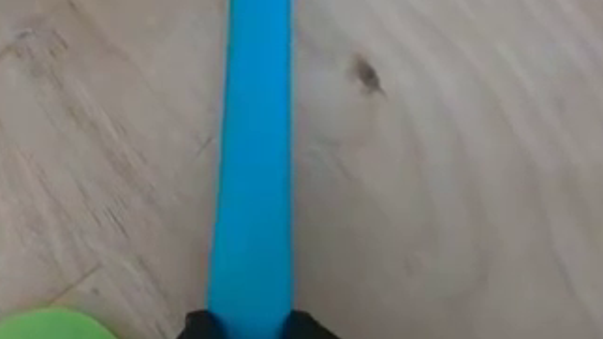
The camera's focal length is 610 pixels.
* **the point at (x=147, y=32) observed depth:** 93 mm
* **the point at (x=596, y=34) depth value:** 97 mm
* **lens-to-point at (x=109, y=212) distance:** 92 mm
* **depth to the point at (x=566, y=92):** 97 mm
